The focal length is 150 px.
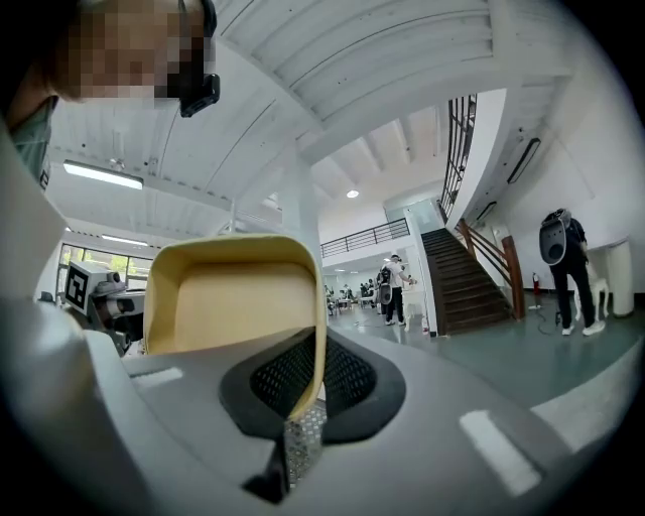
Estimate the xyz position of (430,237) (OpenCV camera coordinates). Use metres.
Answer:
(3.421, -0.512, 4.123)

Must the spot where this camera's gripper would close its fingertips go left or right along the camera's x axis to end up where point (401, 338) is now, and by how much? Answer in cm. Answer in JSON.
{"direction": "right", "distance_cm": 134.5}

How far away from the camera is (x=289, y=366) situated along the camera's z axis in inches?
3.02

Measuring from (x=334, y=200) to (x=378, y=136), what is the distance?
304.6 cm

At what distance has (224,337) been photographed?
0.417 ft

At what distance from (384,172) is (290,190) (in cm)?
559.2

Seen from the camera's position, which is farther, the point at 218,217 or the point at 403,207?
the point at 403,207

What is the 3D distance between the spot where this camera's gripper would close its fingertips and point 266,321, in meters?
0.05

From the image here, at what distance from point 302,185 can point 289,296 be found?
1.39 meters

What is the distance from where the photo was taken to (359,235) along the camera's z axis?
19.689 ft

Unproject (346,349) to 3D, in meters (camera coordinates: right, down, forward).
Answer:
(0.015, 0.054, 0.077)

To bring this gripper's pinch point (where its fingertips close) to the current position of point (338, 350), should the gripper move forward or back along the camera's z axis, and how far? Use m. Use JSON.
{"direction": "back", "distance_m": 0.023}

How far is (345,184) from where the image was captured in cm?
583.2

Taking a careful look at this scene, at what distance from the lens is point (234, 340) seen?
5.00 inches

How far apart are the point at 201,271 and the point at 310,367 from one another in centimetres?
14.4

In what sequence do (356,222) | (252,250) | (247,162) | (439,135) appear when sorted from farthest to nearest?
1. (356,222)
2. (439,135)
3. (247,162)
4. (252,250)

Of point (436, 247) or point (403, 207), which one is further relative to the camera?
point (403, 207)

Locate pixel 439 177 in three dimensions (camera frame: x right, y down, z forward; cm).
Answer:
(417.9, -265.9, 421.5)

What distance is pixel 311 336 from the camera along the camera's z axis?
3.76 inches

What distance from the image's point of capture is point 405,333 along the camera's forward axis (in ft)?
7.67

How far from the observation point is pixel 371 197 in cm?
578.4

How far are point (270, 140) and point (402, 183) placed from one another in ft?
17.40

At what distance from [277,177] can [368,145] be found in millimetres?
4127

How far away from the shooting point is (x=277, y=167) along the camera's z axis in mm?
1655

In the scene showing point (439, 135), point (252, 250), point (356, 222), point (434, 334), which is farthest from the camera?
point (356, 222)

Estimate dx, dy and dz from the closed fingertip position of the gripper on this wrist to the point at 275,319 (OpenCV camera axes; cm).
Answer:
(-3.4, 0.7, 2.4)

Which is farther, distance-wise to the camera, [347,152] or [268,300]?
[347,152]
